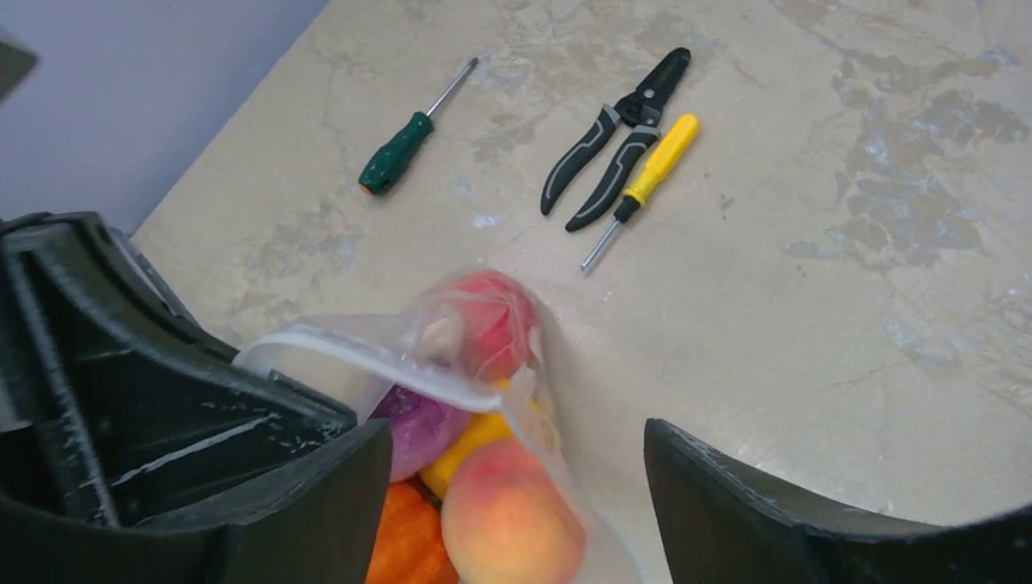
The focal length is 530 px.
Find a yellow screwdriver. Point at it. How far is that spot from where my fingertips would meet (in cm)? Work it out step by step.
Where the fingertips would meet: pixel (516, 429), depth ≈ 14.6 cm
Yellow screwdriver: pixel (668, 152), depth ≈ 39.9 cm
Forward = object depth − fingertip depth = 39.9 − 14.6 = 25.3 cm
Right of the fingertips ≈ 11.1 cm
Down from the fingertips ≈ -14.6 cm
Straight-line distance = √(forward² + right² + down²) = √(25.3² + 11.1² + (-14.6)²) = 31.2 cm
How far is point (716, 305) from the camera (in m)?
0.378
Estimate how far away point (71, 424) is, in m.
0.145
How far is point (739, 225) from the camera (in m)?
0.387
